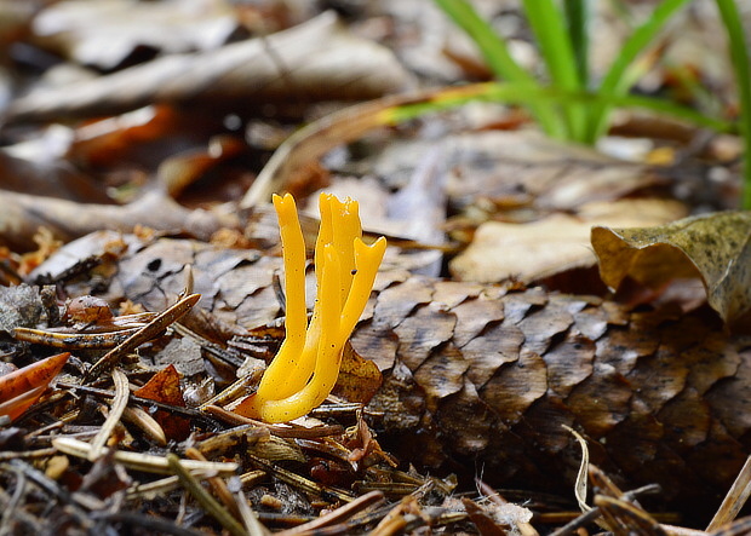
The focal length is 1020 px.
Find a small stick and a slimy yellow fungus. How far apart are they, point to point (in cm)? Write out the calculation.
Small stick: pixel (142, 459), depth ≈ 12.3 cm
Slimy yellow fungus: pixel (330, 310), depth ≈ 13.2 cm
Difference across the image ≈ 2.8 cm
Depth difference = 13.2 − 12.3 = 0.9 cm
Distance = √(difference across the image² + depth difference²) = √(2.8² + 0.9²) = 2.9 cm
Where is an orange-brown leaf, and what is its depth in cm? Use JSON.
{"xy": [167, 396], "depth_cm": 13.5}
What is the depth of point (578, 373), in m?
0.155
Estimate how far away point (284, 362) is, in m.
0.138
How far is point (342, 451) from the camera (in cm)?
13.9
